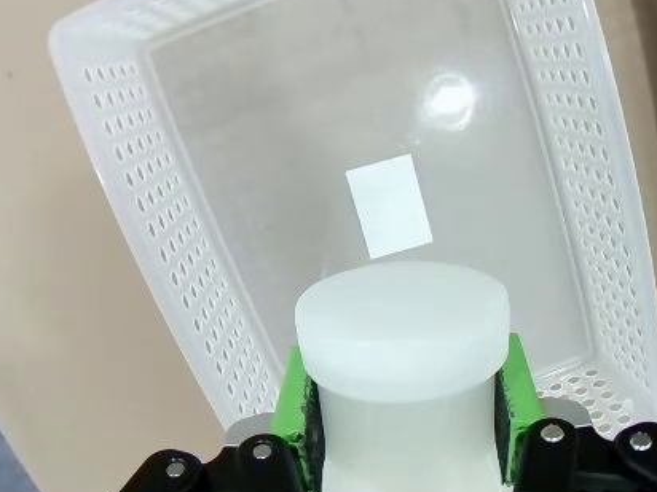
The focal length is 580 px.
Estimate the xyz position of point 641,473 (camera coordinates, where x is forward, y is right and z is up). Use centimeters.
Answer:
(8.8, 5.5, -4.2)

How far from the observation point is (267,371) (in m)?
0.322

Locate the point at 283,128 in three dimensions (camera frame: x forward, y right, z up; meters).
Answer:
(0.287, -0.023, 0.059)

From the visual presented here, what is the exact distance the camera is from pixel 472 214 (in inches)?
11.83

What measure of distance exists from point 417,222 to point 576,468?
213 mm

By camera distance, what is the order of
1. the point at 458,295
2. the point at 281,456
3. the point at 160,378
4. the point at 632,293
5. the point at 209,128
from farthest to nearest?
the point at 160,378 > the point at 209,128 > the point at 632,293 > the point at 458,295 > the point at 281,456

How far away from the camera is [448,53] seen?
0.274 metres

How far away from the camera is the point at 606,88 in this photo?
0.204m

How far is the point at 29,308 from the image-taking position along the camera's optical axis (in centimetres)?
32.4

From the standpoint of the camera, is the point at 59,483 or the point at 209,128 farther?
the point at 59,483

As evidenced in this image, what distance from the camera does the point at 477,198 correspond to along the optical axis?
0.976ft

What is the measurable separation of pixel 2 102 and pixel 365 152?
8.15 inches

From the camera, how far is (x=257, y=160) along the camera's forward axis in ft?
0.959

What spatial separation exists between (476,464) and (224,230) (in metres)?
0.207

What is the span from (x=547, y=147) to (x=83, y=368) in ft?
0.997

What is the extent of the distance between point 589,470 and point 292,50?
0.236m

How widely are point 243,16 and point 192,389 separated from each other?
0.216 metres

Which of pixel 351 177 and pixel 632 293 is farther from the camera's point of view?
pixel 351 177

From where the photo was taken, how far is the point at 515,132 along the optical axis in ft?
0.938

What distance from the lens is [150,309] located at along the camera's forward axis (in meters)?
0.322

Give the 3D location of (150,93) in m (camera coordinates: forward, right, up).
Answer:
(0.278, -0.091, 0.076)

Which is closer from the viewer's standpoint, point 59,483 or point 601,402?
point 601,402

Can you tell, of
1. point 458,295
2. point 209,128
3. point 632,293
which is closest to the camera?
point 458,295
